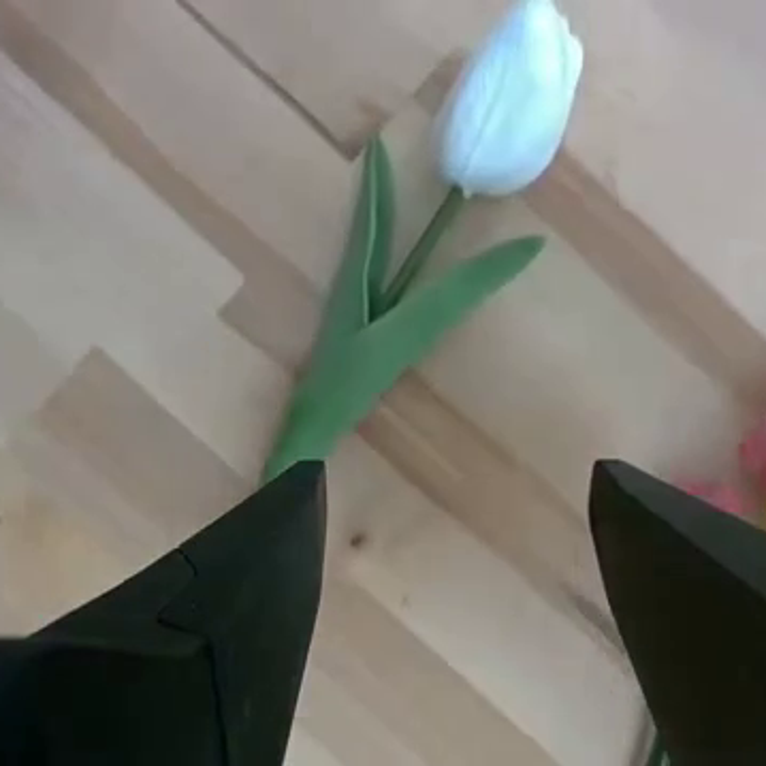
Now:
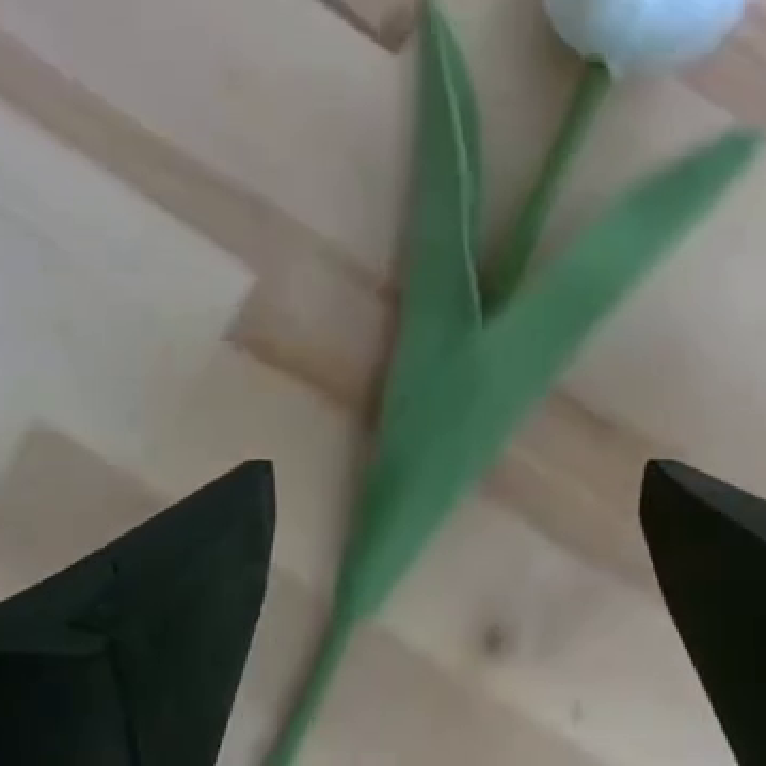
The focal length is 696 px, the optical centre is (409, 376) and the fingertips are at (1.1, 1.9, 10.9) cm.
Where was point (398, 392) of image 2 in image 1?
[315, 361]
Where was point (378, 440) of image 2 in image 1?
[300, 390]
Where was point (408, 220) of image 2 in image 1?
[341, 260]
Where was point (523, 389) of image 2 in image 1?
[391, 369]
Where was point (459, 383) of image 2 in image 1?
[352, 359]
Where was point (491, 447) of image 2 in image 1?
[366, 403]
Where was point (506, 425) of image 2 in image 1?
[377, 391]
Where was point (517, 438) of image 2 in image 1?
[384, 401]
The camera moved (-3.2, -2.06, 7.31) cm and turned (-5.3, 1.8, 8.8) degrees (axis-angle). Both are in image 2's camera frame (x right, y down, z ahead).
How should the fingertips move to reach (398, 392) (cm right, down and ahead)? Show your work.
Match in image 1: (315, 361)
Lens distortion: small
Without the rotation = (315, 361) rotated by (5.3, -1.8, -8.8) degrees = (286, 313)
Parallax in x = 286 - 398 = -112 px
Pixels from centre = 286 - 409 = -123 px
Depth = (focal length * move right - pixels from centre * move ahead) / parallax = (696 * (-3.2) - (-123) * 7.31) / (-112) = (-2227.2 - (-899.13)) / (-112) = -1328.07 / (-112) = 11.9 cm
Right of the camera = (x - centre x) * depth / focal length = (398 - 409) * 11.9 / 696 = -0.2 cm
Down from the camera = (y - centre y) * depth / focal length = (392 - 376) * 11.9 / 696 = 0.3 cm
From the fingertips = (right, down, depth) - fingertips = (-0.2, 0.3, 11.9) - (1.1, 1.9, 10.9) = (-1.3, -1.6, 1.0) cm
Would closing now pinch that exact spot? maybe
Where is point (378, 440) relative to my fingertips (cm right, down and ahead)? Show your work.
Match in image 1: (300, 390)
Lens distortion: small
Without the rotation = (300, 390) rotated by (5.3, -1.8, -8.8) degrees = (276, 344)
Parallax in x = 276 - 378 = -102 px
Pixels from centre = 276 - 409 = -133 px
Depth = (focal length * move right - pixels from centre * move ahead) / parallax = (696 * (-3.2) - (-133) * 7.31) / (-102) = (-2227.2 - (-972.23)) / (-102) = -1254.97 / (-102) = 12.3 cm
Right of the camera = (x - centre x) * depth / focal length = (378 - 409) * 12.3 / 696 = -0.5 cm
Down from the camera = (y - centre y) * depth / focal length = (440 - 376) * 12.3 / 696 = 1.1 cm
From the fingertips = (right, down, depth) - fingertips = (-0.5, 1.1, 12.3) - (1.1, 1.9, 10.9) = (-1.6, -0.8, 1.4) cm
Would closing now pinch that exact spot? no
